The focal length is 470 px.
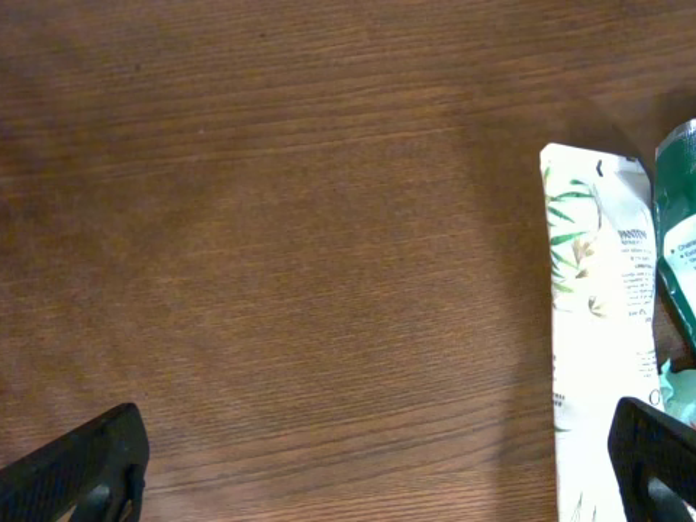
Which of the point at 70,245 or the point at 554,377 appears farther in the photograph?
the point at 70,245

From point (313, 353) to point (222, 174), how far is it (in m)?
0.102

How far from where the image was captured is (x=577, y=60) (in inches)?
9.18

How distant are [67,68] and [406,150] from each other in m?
0.184

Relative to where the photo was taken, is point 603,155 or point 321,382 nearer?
point 603,155

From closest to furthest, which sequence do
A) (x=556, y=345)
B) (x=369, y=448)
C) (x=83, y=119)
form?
(x=556, y=345) < (x=369, y=448) < (x=83, y=119)

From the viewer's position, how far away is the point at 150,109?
252 millimetres

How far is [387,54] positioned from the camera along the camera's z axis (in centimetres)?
24.2

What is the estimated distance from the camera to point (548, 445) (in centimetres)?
22.5

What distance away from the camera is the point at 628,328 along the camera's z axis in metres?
0.186

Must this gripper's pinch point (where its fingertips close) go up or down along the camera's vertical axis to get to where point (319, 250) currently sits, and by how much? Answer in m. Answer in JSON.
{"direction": "up", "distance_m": 0.039}

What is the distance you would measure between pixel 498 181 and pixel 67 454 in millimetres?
210

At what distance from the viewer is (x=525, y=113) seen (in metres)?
0.234

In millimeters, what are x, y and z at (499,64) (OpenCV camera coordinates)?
(78, -101, 237)

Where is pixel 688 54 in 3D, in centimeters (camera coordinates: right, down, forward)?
(17.5, -10.7, 22.8)

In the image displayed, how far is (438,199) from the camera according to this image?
236 mm

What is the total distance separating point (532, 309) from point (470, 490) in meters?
0.095

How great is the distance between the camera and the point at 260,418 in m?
0.239

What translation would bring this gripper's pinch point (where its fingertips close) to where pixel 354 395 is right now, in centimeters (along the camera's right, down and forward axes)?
(-0.2, 3.3, 14.0)

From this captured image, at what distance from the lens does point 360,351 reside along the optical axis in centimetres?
23.6

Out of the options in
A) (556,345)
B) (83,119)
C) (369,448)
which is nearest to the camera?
(556,345)

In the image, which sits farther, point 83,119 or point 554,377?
point 83,119

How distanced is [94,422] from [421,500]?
0.189 metres

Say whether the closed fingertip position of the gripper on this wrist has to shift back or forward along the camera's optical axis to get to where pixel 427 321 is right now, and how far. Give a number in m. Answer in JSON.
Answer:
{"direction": "forward", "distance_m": 0.139}

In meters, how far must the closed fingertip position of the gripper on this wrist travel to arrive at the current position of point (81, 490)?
0.052

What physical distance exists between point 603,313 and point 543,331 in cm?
4.9

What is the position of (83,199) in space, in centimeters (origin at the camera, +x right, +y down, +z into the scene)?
(-13.7, -3.2, 25.3)
